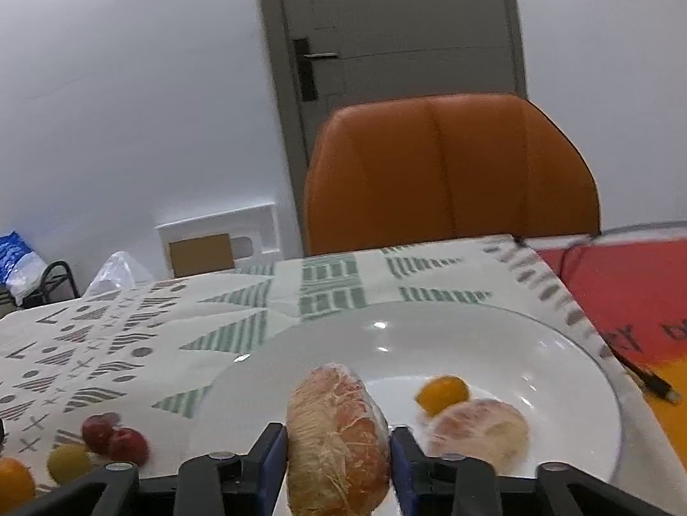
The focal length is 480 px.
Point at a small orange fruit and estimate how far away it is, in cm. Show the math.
Pixel: (442, 394)
Edge pixels: (418, 404), (464, 382)
Apparent size = sqrt((464 - 418)^2 + (404 - 382)^2) = 51 px
Actual size: about 2.7 cm
Distance from the camera = focal length * actual size / apparent size = 480 * 2.7 / 51 = 25.4 cm
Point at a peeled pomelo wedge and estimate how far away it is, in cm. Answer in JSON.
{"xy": [335, 448], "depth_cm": 12.4}
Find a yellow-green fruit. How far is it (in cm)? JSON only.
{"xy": [69, 462], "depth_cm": 23.9}
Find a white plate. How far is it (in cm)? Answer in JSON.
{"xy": [567, 359], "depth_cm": 23.0}
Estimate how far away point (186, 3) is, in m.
1.347
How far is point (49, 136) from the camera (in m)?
1.540
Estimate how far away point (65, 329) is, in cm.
45.9
